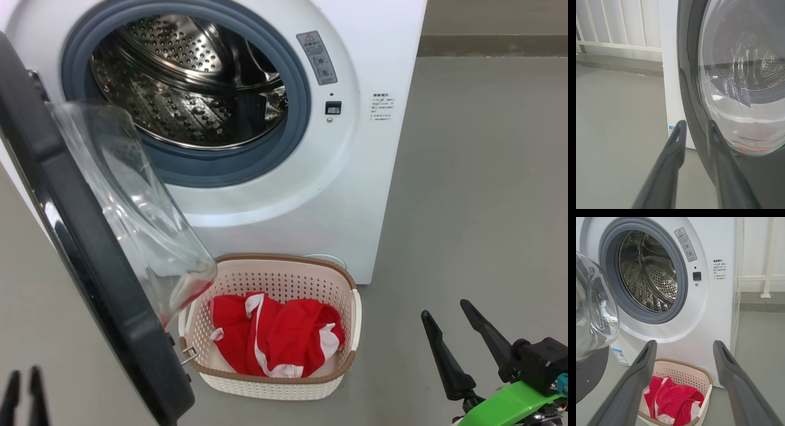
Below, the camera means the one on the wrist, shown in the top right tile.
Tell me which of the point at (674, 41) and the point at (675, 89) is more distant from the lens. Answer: The point at (675, 89) is further away.
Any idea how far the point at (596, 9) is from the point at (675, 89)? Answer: Around 164.3 cm.
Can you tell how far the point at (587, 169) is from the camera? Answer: That's 64.7 cm.
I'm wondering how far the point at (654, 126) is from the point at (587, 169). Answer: I'd say 37.0 cm.
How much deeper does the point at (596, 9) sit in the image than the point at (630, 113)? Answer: I'd say 59.4 cm.
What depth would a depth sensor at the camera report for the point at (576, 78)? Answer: The depth is 158.8 cm.
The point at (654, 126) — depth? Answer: I'd estimate 87.8 cm.
